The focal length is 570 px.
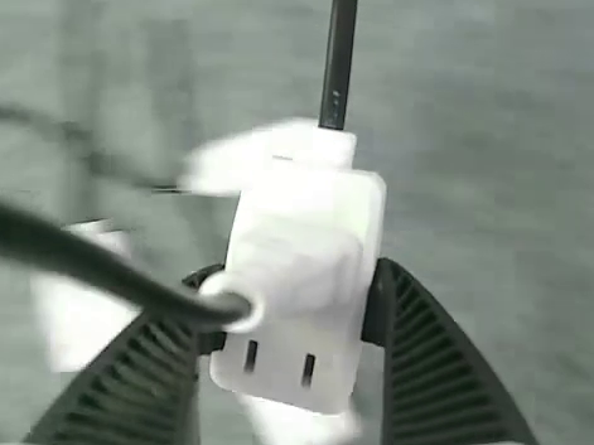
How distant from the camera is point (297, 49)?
254 mm

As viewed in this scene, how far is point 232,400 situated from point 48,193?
0.119m

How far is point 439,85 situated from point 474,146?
0.104 feet

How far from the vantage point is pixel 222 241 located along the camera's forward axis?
0.817ft

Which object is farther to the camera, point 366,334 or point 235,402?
point 235,402

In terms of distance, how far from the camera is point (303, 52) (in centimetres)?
25.4

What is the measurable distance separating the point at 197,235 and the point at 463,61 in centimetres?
14.1

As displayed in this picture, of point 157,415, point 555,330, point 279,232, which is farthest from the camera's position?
point 555,330

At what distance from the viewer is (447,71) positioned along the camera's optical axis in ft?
0.822

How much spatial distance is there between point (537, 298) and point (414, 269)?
53 millimetres

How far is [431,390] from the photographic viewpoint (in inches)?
3.61

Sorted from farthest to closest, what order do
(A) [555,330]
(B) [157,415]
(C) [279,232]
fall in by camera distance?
(A) [555,330] → (C) [279,232] → (B) [157,415]

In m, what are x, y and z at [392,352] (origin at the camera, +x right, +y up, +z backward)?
(0.017, -0.022, -0.100)

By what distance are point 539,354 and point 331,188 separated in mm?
162

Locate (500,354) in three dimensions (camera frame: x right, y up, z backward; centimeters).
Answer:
(8.5, -5.5, -24.2)

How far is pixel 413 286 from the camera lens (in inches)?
4.59

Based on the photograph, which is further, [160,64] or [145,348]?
[160,64]

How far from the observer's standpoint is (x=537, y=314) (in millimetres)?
243

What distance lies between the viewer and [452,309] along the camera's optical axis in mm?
244

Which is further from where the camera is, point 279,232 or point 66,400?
point 279,232

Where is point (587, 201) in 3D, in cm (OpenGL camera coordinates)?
(12.5, 0.9, -24.5)

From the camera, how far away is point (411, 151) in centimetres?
24.9

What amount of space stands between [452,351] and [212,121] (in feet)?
0.589
